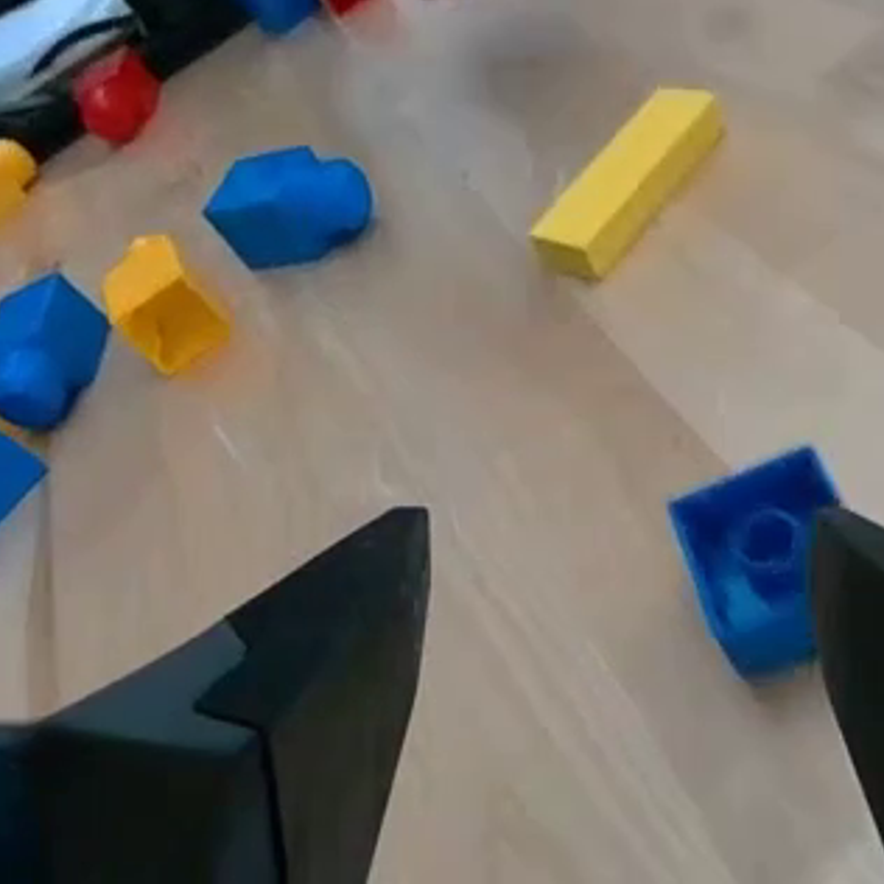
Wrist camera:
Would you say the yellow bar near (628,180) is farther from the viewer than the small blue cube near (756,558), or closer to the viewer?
farther
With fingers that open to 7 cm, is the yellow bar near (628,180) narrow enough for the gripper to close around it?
yes
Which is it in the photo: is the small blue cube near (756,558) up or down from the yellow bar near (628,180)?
down
